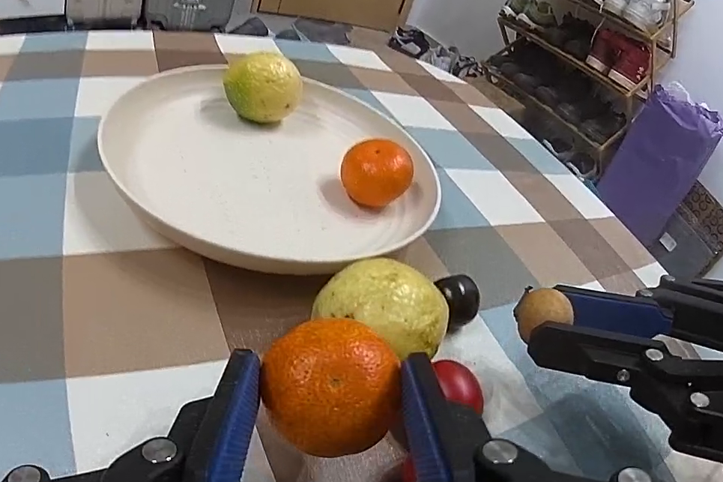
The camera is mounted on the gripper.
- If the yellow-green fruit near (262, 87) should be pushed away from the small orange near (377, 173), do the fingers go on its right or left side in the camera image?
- Right.
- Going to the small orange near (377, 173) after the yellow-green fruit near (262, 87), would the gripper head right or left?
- Right.
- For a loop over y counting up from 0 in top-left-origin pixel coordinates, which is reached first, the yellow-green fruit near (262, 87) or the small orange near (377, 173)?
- The yellow-green fruit.
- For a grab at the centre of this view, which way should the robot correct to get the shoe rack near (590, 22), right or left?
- Right.
